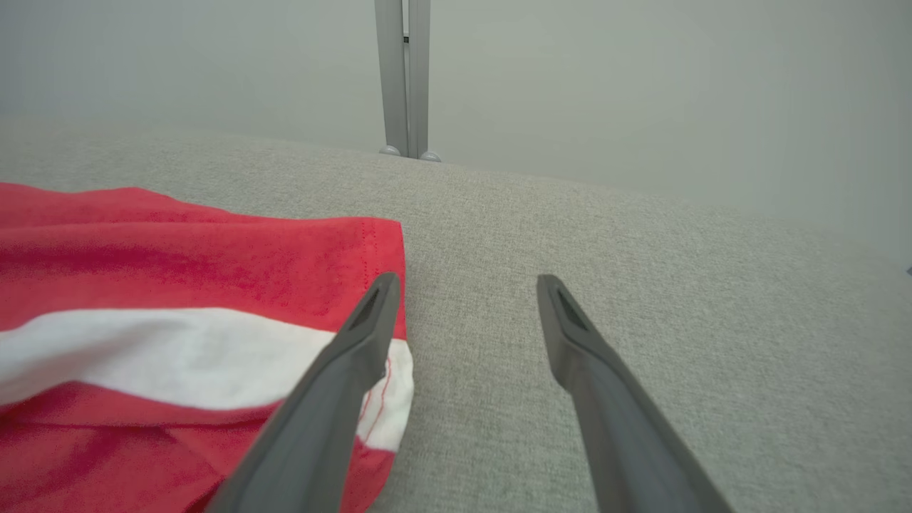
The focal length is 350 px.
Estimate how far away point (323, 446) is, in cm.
6.0
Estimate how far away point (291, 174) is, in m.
0.27
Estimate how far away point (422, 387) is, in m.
0.14
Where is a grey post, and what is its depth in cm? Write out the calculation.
Pixel: (397, 79)
Opposite edges: (381, 81), (428, 79)
Apparent size = √((428 − 381)² + (81 − 79)²) = 47 px
True size ≈ 7.7 cm
Distance from the camera = focal length × true size ÷ apparent size = 350 × 7.7 ÷ 47 = 57.3 cm
